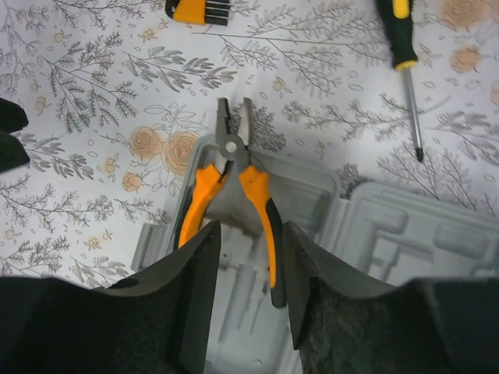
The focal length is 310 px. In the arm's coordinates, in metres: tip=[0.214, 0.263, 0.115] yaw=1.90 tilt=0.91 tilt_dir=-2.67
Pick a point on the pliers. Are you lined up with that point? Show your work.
Pliers: at (232, 152)
Going straight down, the gripper lands at: (270, 218)
Error right in the picture ≈ -0.031 m
Error up in the picture ≈ 0.050 m
Picture right, in the arm's axes = (cos(yaw), sin(yaw)) = (cos(1.90), sin(1.90)) = (-0.323, 0.946)
Picture up, in the arm's axes = (-sin(yaw), cos(yaw)) = (-0.946, -0.323)
Move = error right * picture right + error up * picture up = -0.031 * (-0.323, 0.946) + 0.050 * (-0.946, -0.323) = (-0.037, -0.045) m
Target = tip + move = (0.214, 0.263) + (-0.037, -0.045) = (0.177, 0.218) m
Distance to move = sqrt((-0.037)^2 + (-0.045)^2) = 0.058 m
Lined up (within 0.02 m)? 0.058 >= 0.02, so no
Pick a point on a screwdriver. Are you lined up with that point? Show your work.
Screwdriver: at (394, 12)
Going straight down, the gripper lands at: (270, 218)
Error right in the picture ≈ 0.090 m
Error up in the picture ≈ 0.152 m
Picture right, in the arm's axes = (cos(yaw), sin(yaw)) = (cos(1.90), sin(1.90)) = (-0.323, 0.946)
Picture up, in the arm's axes = (-sin(yaw), cos(yaw)) = (-0.946, -0.323)
Move = error right * picture right + error up * picture up = 0.090 * (-0.323, 0.946) + 0.152 * (-0.946, -0.323) = (-0.173, 0.036) m
Target = tip + move = (0.214, 0.263) + (-0.173, 0.036) = (0.041, 0.299) m
Distance to move = sqrt((-0.173)^2 + 0.036^2) = 0.177 m
Lined up (within 0.02 m)? 0.177 >= 0.02, so no
